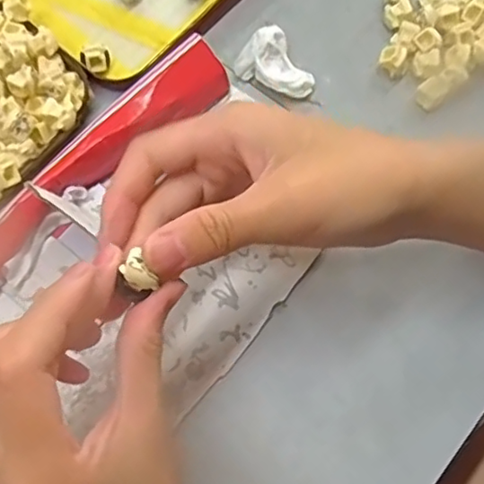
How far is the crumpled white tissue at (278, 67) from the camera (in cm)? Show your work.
Edge pixels: (246, 42), (313, 92)
Actual size ≈ 4.6 cm
Size in pixels = √((313 - 246)² + (92 - 42)²) = 84 px
Focal length ≈ 600 px
Distance from the camera = focal length · actual size / size in pixels = 600 · 4.6 / 84 = 32.9 cm
